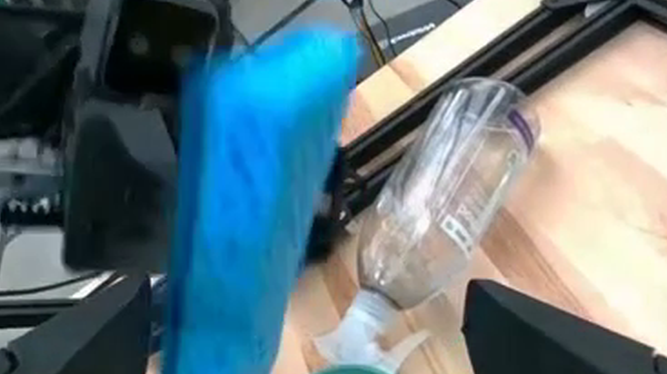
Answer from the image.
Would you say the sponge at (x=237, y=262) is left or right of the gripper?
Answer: left
